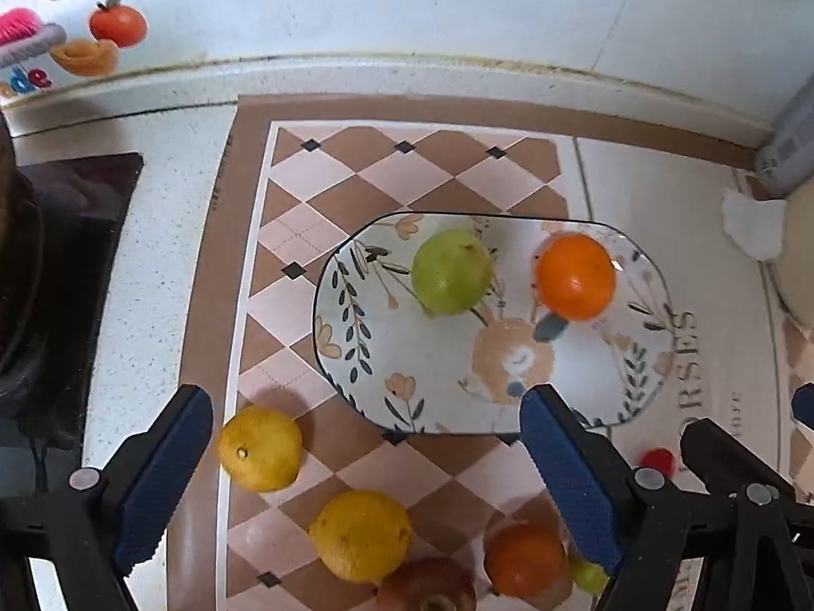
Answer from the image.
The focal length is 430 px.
Between the patterned white plate at pixel x=409, y=369 and the orange at pixel x=574, y=274, the tinier object in reality is the orange.
For the green apple at pixel x=452, y=268 to get to the black cooktop at pixel x=13, y=436, it must be dragged across the image to the left.
Carrying the black cooktop at pixel x=13, y=436 to the patterned white plate at pixel x=409, y=369 means a horizontal move to the right in the frame.
